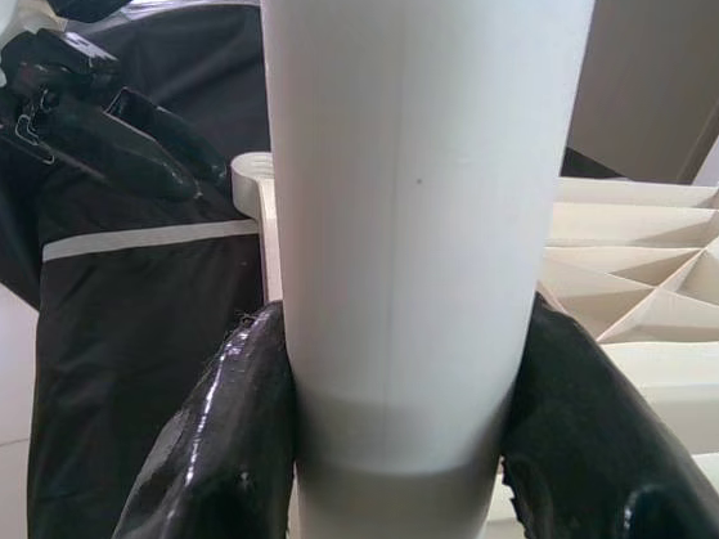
Find the real distance, not the image one, between point (x=270, y=392) and point (x=270, y=341). Use cm. 0.9 cm.
Find the real distance, not the image one, between point (x=219, y=287) and point (x=497, y=445). Use cm. 28.3 cm.
Find the real distance, not the image one, between point (x=300, y=400) and point (x=97, y=160). Use cm. 20.3 cm.
Who is nearer to the camera, point (x=97, y=160) or point (x=534, y=180)? Point (x=534, y=180).
Checking: how far is point (x=497, y=445) from my camera right now, in cm? 7.5 cm.
In terms of distance from the camera, by what margin does point (x=219, y=287) exceed point (x=270, y=341), in cm? 26.2 cm.
